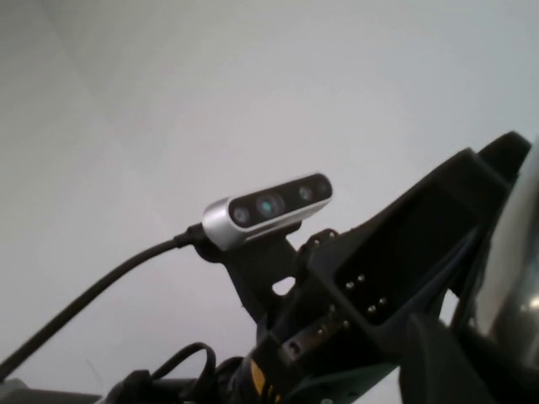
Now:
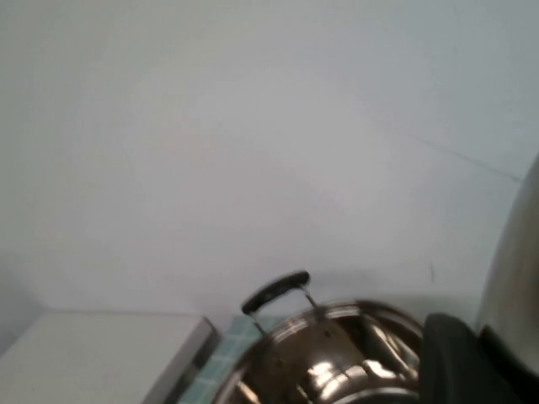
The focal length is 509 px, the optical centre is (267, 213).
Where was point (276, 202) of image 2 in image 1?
out of view
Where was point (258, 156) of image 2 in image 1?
out of view
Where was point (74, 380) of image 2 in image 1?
out of view
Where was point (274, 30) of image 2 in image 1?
out of view
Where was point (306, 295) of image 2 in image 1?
out of view
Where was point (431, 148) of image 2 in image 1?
out of view
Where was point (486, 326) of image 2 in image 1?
on the gripper
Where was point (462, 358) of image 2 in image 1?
on the gripper
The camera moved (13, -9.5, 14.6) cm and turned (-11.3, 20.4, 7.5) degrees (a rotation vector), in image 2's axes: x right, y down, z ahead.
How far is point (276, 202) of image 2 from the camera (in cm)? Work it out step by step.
Same point in image 1: out of view, so can't triangulate
Depth ≈ 57.6 cm
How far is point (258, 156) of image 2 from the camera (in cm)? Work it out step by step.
Same point in image 1: out of view, so can't triangulate
Depth ≈ 54.4 cm
